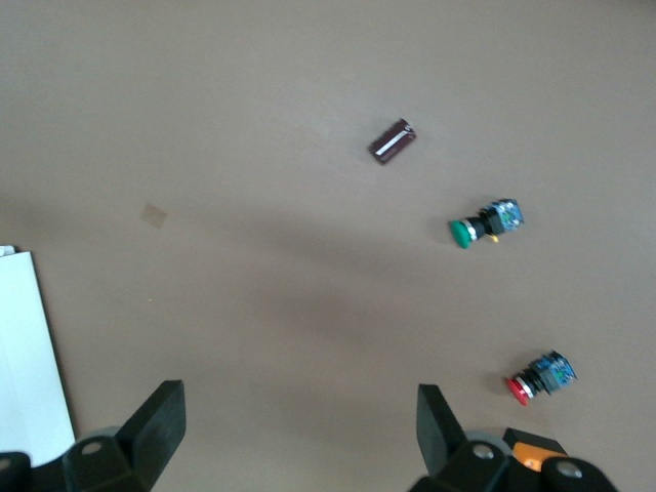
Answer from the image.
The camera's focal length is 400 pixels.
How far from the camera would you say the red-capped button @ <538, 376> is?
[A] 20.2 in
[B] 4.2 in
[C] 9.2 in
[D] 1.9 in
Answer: A
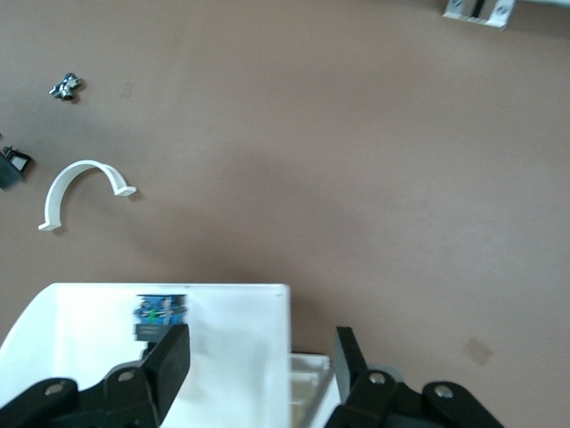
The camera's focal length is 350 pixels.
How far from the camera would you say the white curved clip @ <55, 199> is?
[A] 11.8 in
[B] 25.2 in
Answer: B
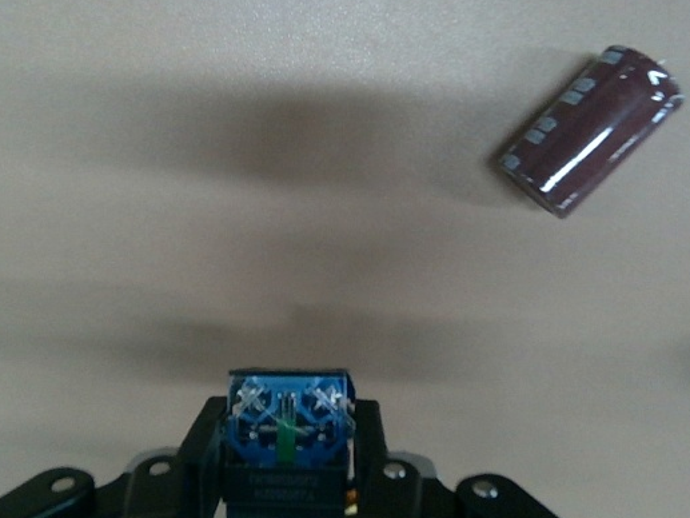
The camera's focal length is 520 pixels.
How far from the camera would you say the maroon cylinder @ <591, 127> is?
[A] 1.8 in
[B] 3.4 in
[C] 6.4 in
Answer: C
